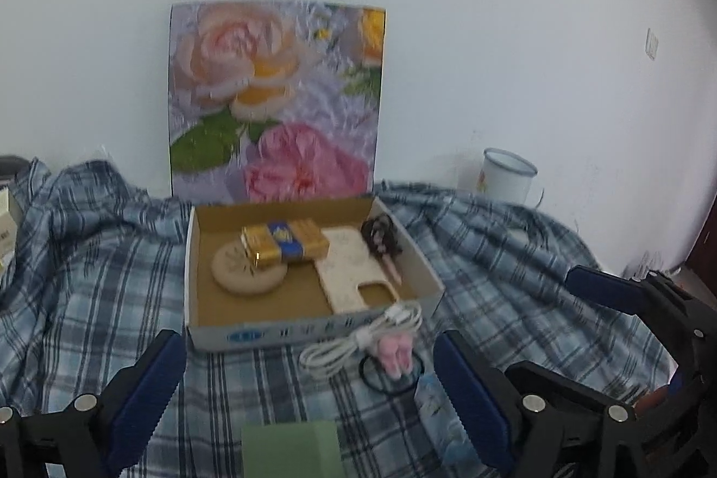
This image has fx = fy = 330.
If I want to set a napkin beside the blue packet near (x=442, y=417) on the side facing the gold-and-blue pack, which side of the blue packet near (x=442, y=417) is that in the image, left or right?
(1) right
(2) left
(2)
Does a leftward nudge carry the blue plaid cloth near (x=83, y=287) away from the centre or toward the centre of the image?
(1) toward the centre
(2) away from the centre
(2)
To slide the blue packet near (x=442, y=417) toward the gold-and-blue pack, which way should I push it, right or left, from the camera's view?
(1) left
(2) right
(1)
